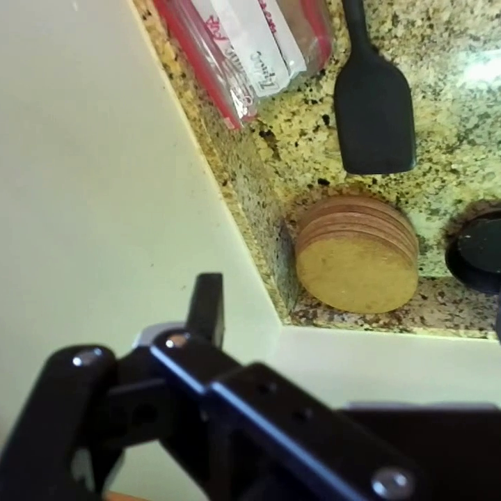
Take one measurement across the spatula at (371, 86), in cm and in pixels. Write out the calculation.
Physical size ≈ 17.9 cm
Opposite edges: (367, 28), (378, 173)
Apparent size = √((378 - 367)² + (173 - 28)²) = 145 px
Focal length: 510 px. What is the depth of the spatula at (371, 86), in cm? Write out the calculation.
Depth = focal length × physical size / apparent size = 510 × 17.9 / 145 = 63.0 cm
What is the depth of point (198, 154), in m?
0.628
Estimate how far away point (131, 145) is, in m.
0.511
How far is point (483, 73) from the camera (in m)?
0.563
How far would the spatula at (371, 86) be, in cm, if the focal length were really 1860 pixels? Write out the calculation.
Depth = focal length × physical size / apparent size = 1860 × 17.9 / 145 = 229.6 cm
